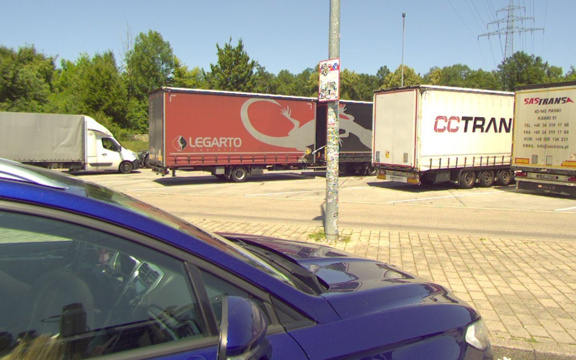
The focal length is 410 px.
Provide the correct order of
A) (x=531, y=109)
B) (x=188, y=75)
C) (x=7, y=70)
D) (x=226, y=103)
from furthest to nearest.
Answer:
(x=188, y=75) > (x=7, y=70) > (x=226, y=103) > (x=531, y=109)

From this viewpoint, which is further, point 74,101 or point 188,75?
point 188,75

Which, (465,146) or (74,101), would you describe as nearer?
(465,146)

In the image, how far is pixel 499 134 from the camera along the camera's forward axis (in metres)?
18.6

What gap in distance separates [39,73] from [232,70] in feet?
61.3

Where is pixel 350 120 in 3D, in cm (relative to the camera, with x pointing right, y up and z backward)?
(335, 309, -2235)

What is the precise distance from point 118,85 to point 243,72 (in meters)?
13.0

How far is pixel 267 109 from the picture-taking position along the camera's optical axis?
1958 cm

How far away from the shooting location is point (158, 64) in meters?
40.1

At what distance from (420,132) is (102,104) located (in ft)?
96.2

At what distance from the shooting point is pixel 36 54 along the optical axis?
44313 mm

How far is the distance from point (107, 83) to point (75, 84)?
20.0 ft

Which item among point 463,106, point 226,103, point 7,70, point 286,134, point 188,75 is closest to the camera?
point 463,106

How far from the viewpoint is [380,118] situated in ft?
57.1

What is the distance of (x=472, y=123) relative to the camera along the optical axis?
17.3 metres

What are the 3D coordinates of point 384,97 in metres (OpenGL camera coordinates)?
(4.00, 3.32, -17.17)

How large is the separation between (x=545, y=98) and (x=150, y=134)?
15.9 meters

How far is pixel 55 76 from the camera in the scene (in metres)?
42.2

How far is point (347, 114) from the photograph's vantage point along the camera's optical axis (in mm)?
22263

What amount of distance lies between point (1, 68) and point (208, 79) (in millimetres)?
19535

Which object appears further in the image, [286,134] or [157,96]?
[286,134]

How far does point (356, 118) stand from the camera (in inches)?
877

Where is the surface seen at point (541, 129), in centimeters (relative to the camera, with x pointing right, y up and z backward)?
(940, 183, -1557)
